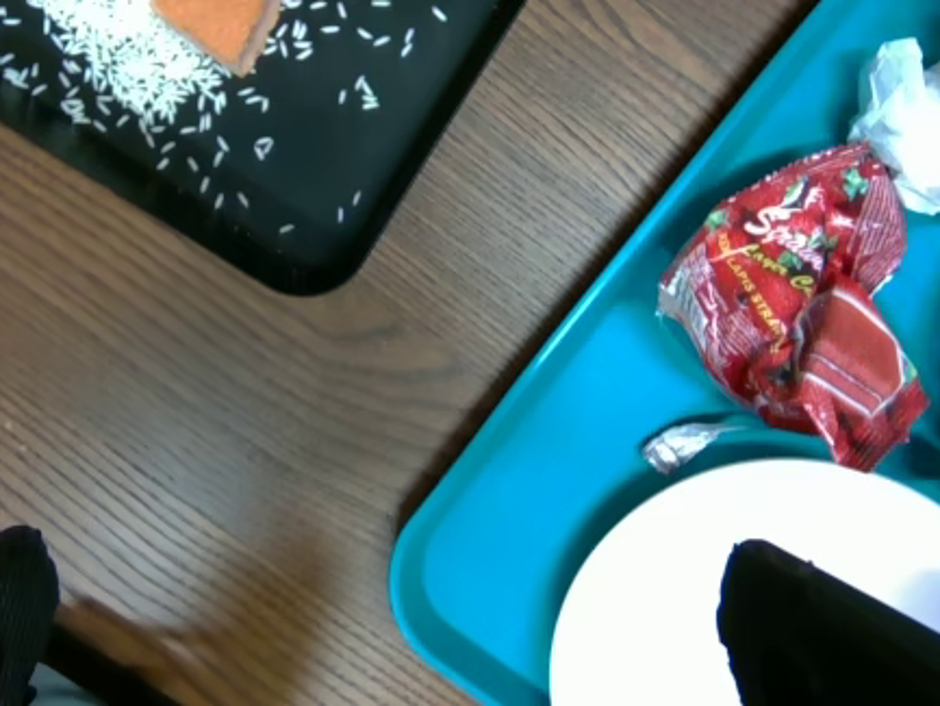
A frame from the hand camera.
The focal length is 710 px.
1. To drop the white plate at (639, 650) out of the shot soonest, which way should the camera pan, right or left?
Left.
2. Which way should the gripper drift, right or left, to bump into the white plate at (639, 650)?
Right.
3. If this photo were rotated 90 degrees clockwise, would the red wrapper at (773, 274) end up nearer the top or bottom?
Bottom.
4. For the shortest reach from an image edge to the red wrapper, should the arm enter from the right or left edge?
Right.
